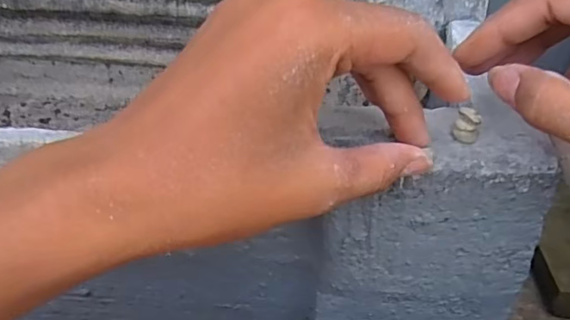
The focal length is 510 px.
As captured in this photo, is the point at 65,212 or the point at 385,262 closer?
the point at 65,212

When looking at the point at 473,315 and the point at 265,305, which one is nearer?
the point at 473,315

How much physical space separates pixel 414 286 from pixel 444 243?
3.1cm

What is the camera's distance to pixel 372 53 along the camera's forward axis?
16.0 cm

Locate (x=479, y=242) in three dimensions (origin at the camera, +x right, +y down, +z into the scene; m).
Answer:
(0.090, 0.038, 0.237)

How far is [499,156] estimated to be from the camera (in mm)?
217

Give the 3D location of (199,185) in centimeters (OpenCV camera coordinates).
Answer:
(-2.5, 0.8, 15.2)

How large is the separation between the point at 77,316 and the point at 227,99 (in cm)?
23.9

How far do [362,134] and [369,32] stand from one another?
0.076 metres

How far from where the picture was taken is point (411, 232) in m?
0.236

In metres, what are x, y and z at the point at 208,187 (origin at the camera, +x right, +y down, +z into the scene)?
(-0.023, 0.008, 0.153)

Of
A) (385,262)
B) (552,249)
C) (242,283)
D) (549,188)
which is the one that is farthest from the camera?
(552,249)

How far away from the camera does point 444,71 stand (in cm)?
18.3

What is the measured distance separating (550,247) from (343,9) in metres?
0.402

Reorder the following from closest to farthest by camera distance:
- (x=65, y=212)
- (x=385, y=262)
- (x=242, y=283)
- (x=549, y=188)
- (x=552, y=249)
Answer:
(x=65, y=212) < (x=549, y=188) < (x=385, y=262) < (x=242, y=283) < (x=552, y=249)

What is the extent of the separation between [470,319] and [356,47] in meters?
0.182

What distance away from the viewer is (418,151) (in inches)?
8.00

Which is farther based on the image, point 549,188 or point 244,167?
point 549,188

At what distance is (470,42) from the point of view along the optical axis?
211 mm

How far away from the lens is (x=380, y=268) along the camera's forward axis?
25.1cm

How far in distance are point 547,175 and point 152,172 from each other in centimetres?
16.2

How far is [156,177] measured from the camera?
151mm

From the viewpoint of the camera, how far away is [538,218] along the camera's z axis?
0.228 meters
